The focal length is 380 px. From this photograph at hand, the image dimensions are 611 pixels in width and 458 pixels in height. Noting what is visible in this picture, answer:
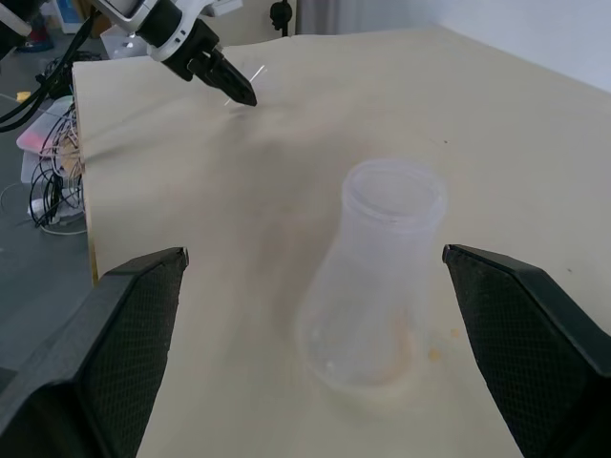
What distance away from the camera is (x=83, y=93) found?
508 millimetres

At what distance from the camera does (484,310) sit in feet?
0.267

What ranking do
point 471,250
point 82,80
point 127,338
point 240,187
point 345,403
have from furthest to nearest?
1. point 82,80
2. point 240,187
3. point 345,403
4. point 471,250
5. point 127,338

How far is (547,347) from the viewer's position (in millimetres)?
62

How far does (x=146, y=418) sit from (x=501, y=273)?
76 millimetres

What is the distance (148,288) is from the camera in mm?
75

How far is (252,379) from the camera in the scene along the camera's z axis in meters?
0.211

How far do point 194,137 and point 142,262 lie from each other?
37.6 cm

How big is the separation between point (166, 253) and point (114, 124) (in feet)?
1.404

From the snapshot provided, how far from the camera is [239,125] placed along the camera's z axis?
1.480ft

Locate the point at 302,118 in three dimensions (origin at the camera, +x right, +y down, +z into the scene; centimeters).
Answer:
(0.2, -13.8, 46.8)

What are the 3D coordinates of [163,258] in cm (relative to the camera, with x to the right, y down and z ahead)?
(-3.1, 0.7, 8.6)

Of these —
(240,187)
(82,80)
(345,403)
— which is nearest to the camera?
(345,403)

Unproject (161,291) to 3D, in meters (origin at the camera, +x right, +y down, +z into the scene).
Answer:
(-0.030, 0.014, 0.082)

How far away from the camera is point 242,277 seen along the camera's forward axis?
0.884 ft

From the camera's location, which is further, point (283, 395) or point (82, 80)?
point (82, 80)

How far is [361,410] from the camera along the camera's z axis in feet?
0.653

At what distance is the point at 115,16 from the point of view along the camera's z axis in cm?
32.7

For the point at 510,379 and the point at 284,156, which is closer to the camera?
the point at 510,379

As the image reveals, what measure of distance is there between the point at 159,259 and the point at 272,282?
183 mm

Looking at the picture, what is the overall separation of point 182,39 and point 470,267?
36.8 centimetres

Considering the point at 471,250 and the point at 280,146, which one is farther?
the point at 280,146

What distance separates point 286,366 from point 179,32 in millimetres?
322
